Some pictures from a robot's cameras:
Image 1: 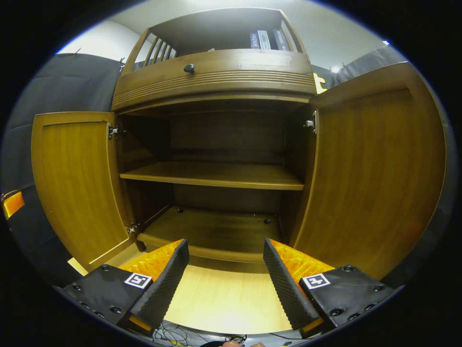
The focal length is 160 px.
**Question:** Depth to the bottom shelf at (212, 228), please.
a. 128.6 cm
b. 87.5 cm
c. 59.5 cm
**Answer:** c. 59.5 cm

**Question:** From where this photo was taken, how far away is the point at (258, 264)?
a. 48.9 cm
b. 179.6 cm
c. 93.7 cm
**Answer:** a. 48.9 cm

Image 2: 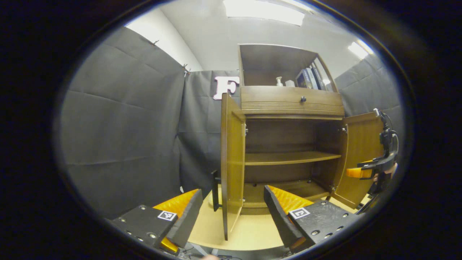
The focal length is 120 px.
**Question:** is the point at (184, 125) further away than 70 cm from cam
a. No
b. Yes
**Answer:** b. Yes

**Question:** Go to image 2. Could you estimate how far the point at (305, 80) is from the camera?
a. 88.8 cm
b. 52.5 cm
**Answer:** b. 52.5 cm

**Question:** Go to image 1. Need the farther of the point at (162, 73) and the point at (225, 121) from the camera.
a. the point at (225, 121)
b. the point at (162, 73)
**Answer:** a. the point at (225, 121)

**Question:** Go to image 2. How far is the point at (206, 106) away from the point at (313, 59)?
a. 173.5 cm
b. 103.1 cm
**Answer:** b. 103.1 cm

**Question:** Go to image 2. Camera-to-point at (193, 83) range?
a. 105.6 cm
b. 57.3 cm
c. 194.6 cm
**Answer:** a. 105.6 cm

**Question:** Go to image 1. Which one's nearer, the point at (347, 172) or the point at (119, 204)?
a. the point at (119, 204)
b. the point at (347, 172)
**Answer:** b. the point at (347, 172)

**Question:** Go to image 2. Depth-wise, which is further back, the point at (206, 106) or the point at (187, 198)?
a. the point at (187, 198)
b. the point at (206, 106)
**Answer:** b. the point at (206, 106)

